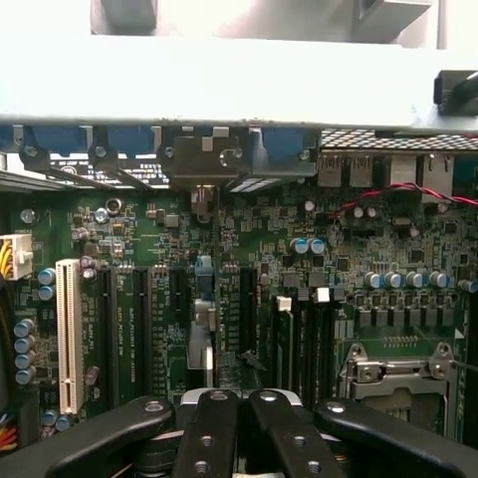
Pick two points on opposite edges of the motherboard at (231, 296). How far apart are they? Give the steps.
Physical span ≈ 27.3 cm
Endpoints: (15, 296), (469, 296)
Apparent span = 469 - 15 = 454 px
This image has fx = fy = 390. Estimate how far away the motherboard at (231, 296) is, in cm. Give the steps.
Depth = focal length × physical span / apparent span = 390 × 27.3 / 454 = 23.5 cm
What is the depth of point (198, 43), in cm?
7.5
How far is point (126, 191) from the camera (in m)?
0.225
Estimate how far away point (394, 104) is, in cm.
7.9
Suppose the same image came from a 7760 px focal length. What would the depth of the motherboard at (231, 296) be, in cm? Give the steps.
Depth = focal length × physical span / apparent span = 7760 × 27.3 / 454 = 466.6 cm
